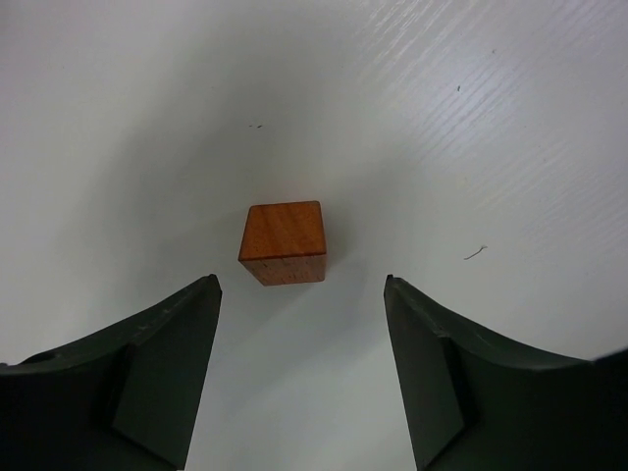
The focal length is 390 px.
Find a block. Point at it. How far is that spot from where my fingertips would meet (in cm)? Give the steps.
Where the fingertips would meet: pixel (300, 284), depth ≈ 14.9 cm
Block: pixel (285, 247), depth ≈ 13.5 cm
Forward = object depth - fingertip depth = 13.5 - 14.9 = -1.4 cm
Right of the fingertips ≈ -0.5 cm
Down from the fingertips ≈ -1.4 cm
Distance = sqrt(forward^2 + right^2 + down^2) = sqrt((-1.4)^2 + (-0.5)^2 + (-1.4)^2) = 2.0 cm
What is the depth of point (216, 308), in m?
0.14
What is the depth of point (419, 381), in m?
0.10
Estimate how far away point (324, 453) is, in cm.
24.9
